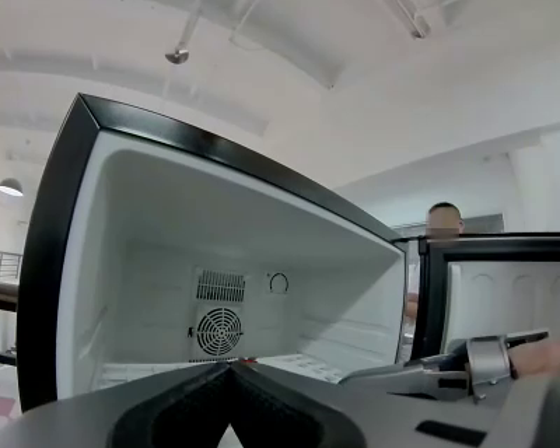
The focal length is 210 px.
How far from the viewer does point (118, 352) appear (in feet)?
0.646

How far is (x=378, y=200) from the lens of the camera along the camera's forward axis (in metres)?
2.472

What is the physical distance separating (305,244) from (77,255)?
223 millimetres

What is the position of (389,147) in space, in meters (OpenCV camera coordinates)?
(0.993, -0.694, 1.877)

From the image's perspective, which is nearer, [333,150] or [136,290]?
[136,290]

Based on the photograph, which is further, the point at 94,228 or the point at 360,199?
the point at 360,199

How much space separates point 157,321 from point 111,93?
3.671m

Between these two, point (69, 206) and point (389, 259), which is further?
point (389, 259)

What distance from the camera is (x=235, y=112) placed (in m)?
3.089

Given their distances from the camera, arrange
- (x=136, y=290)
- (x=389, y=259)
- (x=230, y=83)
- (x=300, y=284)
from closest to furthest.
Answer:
(x=136, y=290) → (x=389, y=259) → (x=300, y=284) → (x=230, y=83)

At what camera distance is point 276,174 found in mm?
153

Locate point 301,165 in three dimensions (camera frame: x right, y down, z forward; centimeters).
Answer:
(28.7, -74.7, 278.6)

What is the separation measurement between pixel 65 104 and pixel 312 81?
144.17 inches

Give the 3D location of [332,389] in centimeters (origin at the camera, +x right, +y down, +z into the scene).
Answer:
(2.4, 6.4, 6.9)

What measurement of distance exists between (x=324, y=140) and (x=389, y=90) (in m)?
0.902

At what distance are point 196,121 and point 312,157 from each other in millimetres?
1922

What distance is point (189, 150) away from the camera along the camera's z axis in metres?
0.113

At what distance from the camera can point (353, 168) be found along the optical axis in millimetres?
2156

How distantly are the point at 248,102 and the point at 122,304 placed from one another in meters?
3.303

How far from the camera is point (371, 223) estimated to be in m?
0.239

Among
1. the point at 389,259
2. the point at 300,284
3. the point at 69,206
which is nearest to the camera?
the point at 69,206

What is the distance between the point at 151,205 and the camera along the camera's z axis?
14.3 centimetres

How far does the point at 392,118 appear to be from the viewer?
1.890 metres
